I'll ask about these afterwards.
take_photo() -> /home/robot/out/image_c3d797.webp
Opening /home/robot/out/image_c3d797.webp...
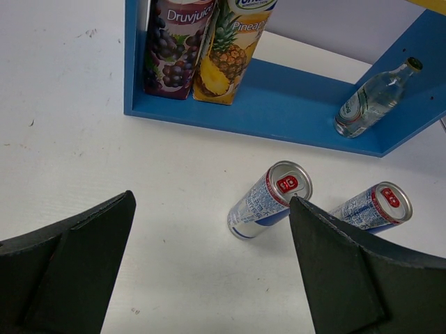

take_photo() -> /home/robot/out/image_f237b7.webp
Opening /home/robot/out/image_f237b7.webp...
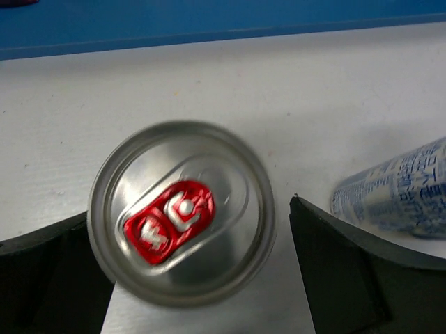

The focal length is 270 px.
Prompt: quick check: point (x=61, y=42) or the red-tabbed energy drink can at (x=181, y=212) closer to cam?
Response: the red-tabbed energy drink can at (x=181, y=212)

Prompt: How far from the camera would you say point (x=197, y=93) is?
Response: 0.232 metres

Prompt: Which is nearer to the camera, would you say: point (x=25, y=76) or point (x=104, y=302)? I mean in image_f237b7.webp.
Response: point (x=104, y=302)

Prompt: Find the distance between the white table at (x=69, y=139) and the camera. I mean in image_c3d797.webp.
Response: 0.374 metres

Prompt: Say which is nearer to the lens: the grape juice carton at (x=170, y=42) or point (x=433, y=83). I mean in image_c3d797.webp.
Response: the grape juice carton at (x=170, y=42)

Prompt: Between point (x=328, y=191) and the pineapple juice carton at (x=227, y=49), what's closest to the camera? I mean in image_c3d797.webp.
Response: the pineapple juice carton at (x=227, y=49)

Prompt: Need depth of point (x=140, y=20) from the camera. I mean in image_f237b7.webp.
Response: 0.233 metres

